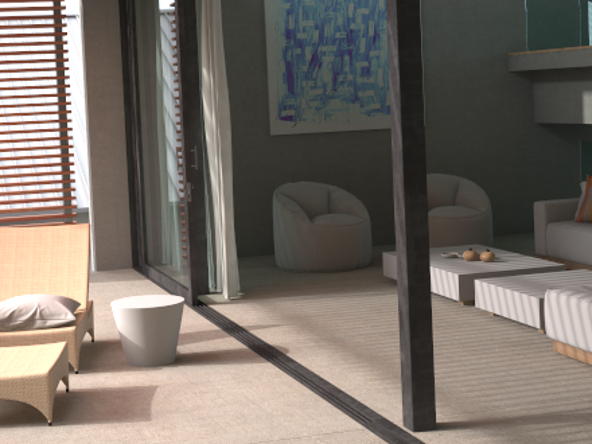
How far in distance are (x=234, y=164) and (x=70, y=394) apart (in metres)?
5.50

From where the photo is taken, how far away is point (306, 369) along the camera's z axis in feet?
23.7

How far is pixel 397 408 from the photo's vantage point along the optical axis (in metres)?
6.31

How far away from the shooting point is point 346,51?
12347mm

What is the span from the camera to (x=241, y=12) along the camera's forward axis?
12.0m

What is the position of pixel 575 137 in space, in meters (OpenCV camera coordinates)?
(3.07, -0.94, 13.32)

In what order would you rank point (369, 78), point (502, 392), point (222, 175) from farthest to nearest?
point (369, 78) > point (222, 175) > point (502, 392)

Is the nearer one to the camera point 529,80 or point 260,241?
point 260,241

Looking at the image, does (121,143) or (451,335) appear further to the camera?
(121,143)

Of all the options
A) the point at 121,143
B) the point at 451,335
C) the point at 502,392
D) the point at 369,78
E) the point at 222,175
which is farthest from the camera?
the point at 369,78

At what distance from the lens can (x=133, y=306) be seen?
7.46 metres

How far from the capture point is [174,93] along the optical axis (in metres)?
9.64

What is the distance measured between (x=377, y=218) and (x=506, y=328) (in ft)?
14.9

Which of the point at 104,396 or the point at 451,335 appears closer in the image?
the point at 104,396

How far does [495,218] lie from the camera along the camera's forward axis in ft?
43.0

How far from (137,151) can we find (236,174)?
130cm

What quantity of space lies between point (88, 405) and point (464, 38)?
7467 millimetres

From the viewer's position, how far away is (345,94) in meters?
12.4

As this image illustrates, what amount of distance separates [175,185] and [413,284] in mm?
4376

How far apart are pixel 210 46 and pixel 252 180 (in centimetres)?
276

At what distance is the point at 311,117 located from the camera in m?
12.3

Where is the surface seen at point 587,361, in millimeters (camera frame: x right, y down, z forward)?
(1680, 800, 7084)

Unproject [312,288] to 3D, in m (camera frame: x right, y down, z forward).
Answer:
(0.14, 0.56, 10.13)
